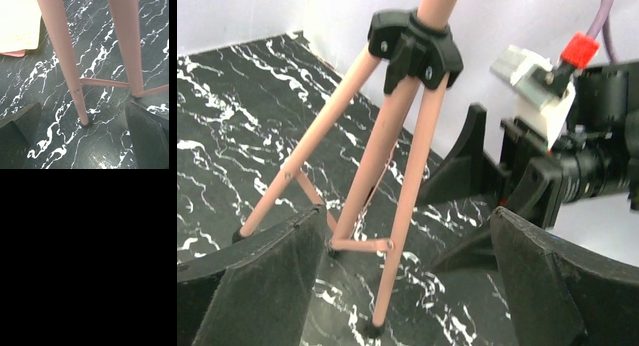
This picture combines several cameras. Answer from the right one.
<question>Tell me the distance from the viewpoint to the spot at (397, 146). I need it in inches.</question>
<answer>23.0 in.</answer>
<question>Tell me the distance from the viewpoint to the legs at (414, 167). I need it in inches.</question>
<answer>8.7 in.</answer>
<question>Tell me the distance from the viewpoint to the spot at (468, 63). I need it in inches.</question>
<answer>20.3 in.</answer>
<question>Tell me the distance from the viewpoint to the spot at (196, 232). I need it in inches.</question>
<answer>14.4 in.</answer>
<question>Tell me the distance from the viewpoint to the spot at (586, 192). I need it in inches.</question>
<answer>10.4 in.</answer>
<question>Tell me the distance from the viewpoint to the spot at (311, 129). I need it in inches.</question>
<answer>9.5 in.</answer>
